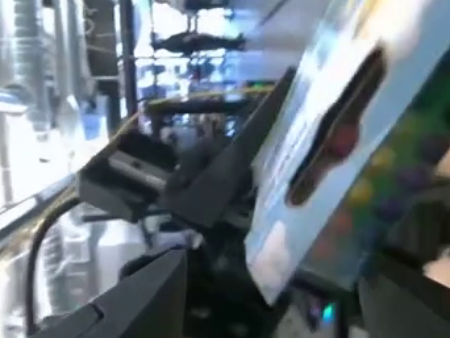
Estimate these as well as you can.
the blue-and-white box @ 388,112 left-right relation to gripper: right
